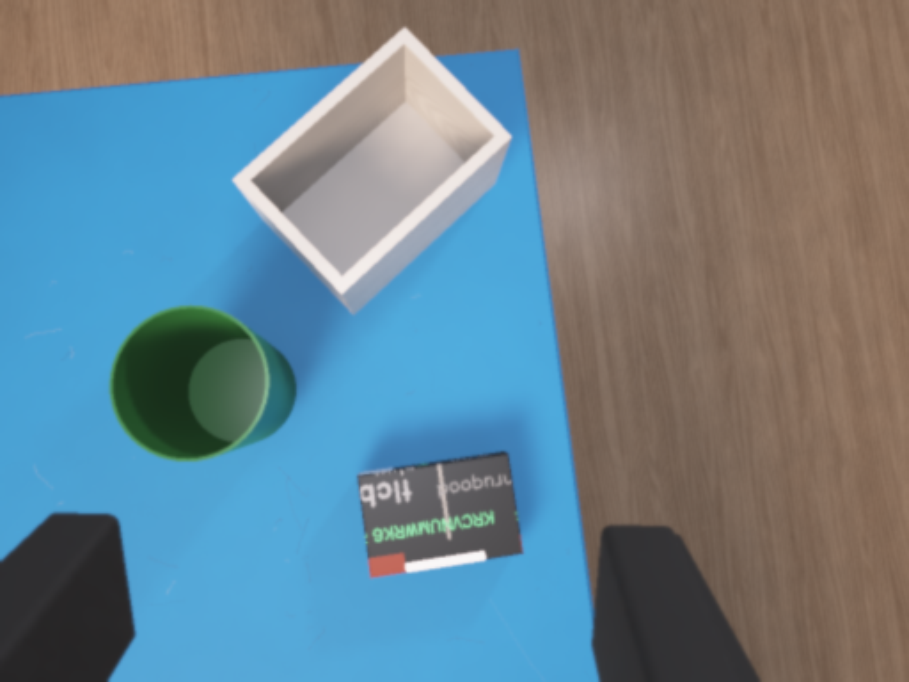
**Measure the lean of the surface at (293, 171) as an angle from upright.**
0°.

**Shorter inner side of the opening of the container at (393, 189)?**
0.056 meters.

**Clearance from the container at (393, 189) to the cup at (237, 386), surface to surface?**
0.037 meters.

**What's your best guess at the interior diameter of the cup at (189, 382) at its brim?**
0.057 meters.

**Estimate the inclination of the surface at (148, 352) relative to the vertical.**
2°.

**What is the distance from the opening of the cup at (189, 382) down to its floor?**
0.087 meters.

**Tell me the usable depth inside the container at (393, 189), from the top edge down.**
0.062 meters.

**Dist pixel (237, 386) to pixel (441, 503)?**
0.115 meters.

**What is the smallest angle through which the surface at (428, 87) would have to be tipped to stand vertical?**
0°.

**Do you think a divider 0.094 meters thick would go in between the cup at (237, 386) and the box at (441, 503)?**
No.

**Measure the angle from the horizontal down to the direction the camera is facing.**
84°.

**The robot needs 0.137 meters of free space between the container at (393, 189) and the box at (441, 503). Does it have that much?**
No.

